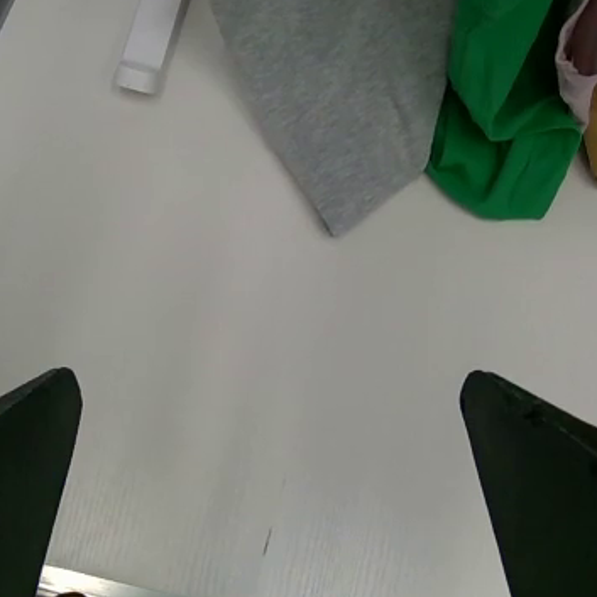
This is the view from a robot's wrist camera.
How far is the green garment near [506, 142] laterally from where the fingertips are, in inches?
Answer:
right: 6.3 inches
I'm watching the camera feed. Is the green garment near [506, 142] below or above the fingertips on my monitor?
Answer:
above
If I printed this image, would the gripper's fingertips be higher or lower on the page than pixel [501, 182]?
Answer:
lower
